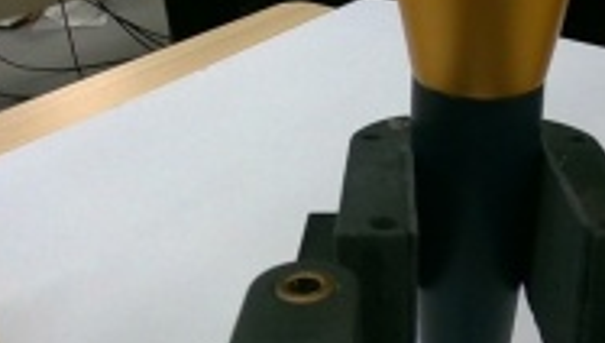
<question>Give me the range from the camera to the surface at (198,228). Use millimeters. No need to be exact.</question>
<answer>About 350 mm from the camera.</answer>
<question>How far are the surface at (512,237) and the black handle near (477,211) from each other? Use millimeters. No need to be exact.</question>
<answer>The distance is about 7 mm.</answer>
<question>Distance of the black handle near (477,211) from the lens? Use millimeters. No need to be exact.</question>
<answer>Depth: 81 mm.</answer>
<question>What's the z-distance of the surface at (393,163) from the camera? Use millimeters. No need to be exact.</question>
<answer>About 82 mm.</answer>
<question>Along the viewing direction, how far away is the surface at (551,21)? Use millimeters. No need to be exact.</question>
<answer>It's roughly 67 mm from the lens.</answer>
